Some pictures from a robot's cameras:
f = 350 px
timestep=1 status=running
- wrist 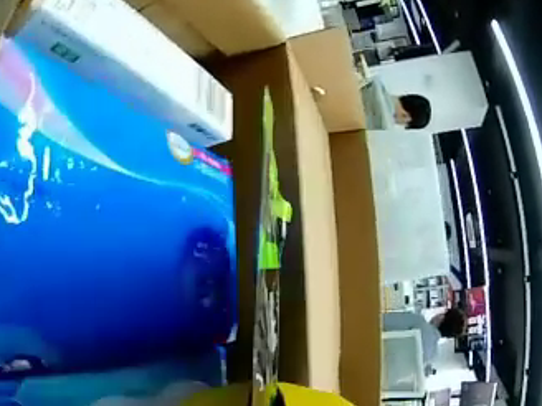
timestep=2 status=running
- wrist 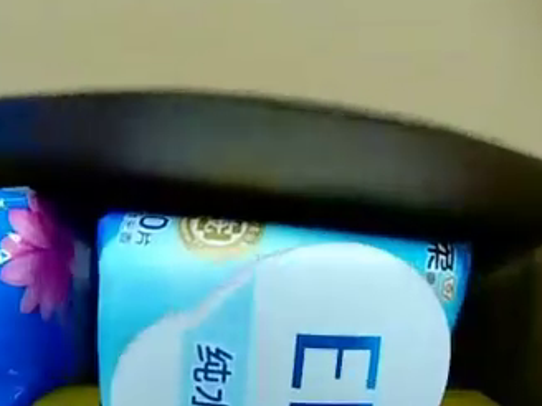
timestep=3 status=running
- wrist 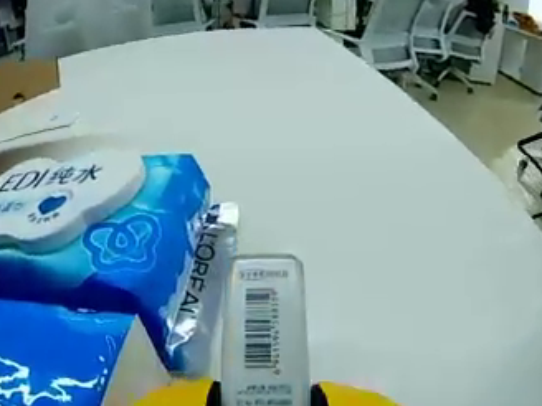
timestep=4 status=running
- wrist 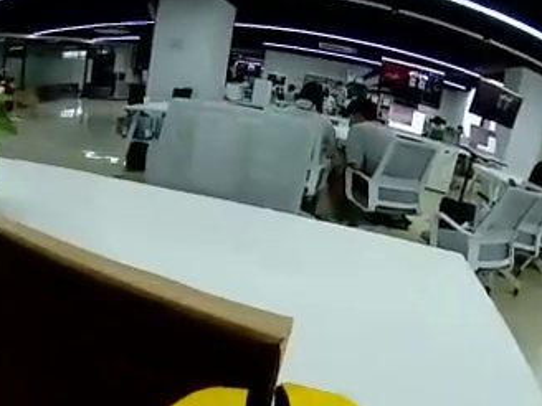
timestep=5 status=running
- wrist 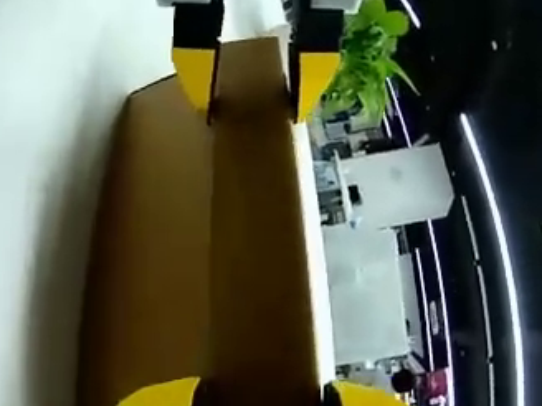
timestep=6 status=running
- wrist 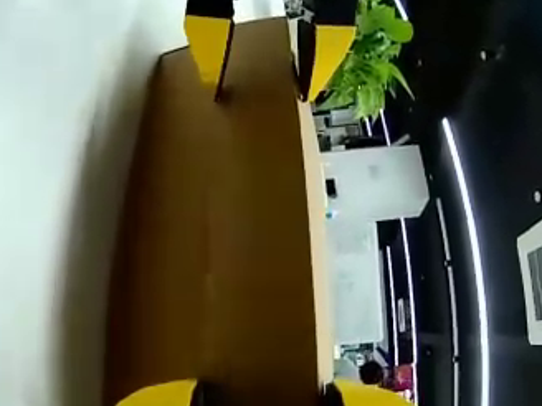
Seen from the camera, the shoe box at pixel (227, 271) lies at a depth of 12.6 cm.
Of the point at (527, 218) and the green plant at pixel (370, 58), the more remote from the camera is the point at (527, 218).
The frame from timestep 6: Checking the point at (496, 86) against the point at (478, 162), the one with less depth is the point at (496, 86).
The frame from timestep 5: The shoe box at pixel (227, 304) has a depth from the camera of 12.2 cm.
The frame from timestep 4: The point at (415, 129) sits 302.2 cm from the camera.
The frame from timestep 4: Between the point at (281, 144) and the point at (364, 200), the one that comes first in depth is the point at (281, 144).
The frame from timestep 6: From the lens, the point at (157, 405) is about 8.3 cm away.
